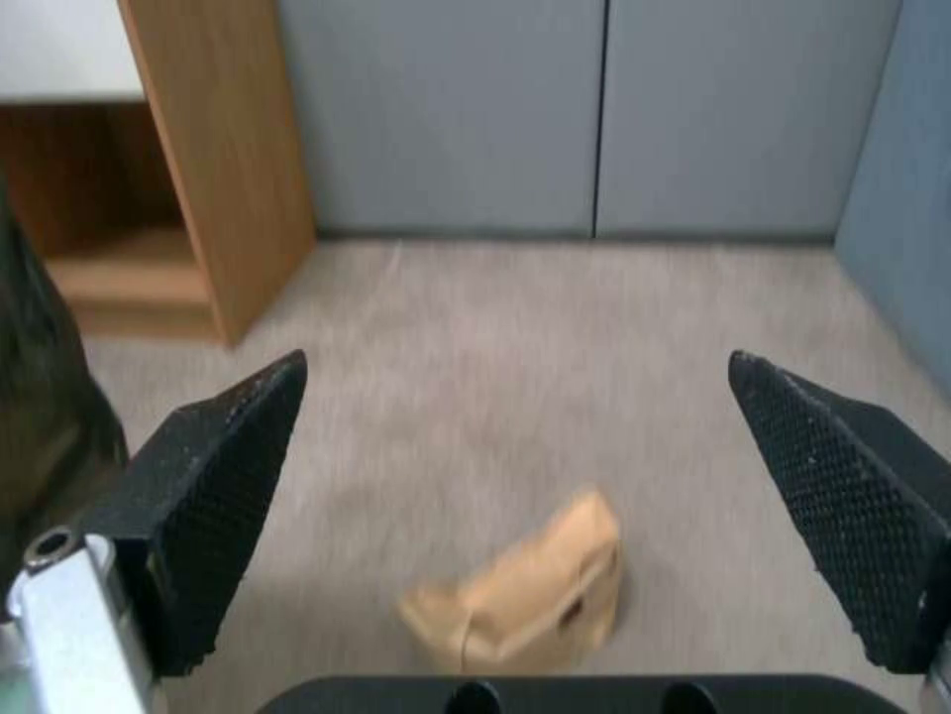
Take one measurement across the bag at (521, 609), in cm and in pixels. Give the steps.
Real size ≈ 15.1 cm
Endpoints: (433, 660), (622, 553)
Apparent size = √((622 − 433)² + (660 − 553)²) = 217 px
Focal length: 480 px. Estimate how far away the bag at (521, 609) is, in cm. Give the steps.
Distance = focal length × real size ÷ apparent size = 480 × 15.1 ÷ 217 = 33.4 cm
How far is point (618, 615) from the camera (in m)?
0.387
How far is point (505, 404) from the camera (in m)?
0.574
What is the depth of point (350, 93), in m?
0.853
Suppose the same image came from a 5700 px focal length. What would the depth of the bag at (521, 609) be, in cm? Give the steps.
Distance = focal length × real size ÷ apparent size = 5700 × 15.1 ÷ 217 = 396.6 cm
